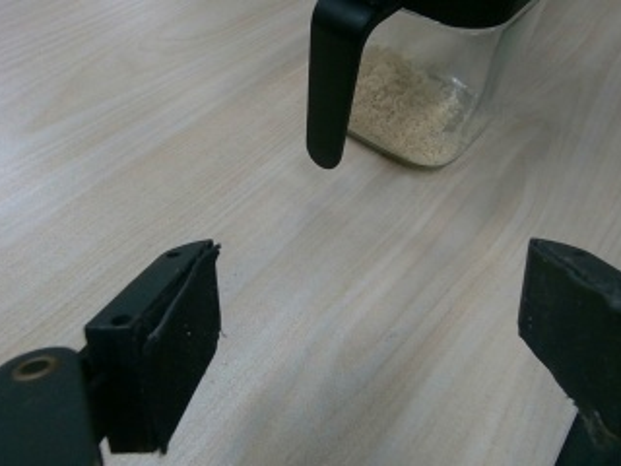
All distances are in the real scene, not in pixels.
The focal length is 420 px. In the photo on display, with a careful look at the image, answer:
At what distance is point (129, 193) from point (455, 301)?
136 millimetres

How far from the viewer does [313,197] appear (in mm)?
176

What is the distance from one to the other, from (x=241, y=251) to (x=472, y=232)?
0.298 ft

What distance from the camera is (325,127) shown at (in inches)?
5.84

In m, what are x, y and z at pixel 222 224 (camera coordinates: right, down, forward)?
(-0.034, -0.003, 0.168)

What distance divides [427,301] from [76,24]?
0.827 feet

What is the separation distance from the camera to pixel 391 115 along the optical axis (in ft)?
0.667

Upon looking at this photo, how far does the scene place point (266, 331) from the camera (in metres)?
0.142

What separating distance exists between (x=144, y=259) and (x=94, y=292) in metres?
0.020

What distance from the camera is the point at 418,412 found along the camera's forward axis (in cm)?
12.6

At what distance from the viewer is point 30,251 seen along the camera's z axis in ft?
0.531

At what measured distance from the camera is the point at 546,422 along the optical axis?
0.123 meters

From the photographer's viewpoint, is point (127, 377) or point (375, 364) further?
point (375, 364)

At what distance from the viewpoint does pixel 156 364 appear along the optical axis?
2.75 inches

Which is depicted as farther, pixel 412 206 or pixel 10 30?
pixel 10 30

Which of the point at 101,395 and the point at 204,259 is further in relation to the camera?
the point at 204,259

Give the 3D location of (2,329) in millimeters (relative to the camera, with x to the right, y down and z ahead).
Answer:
(-101, 32, 144)
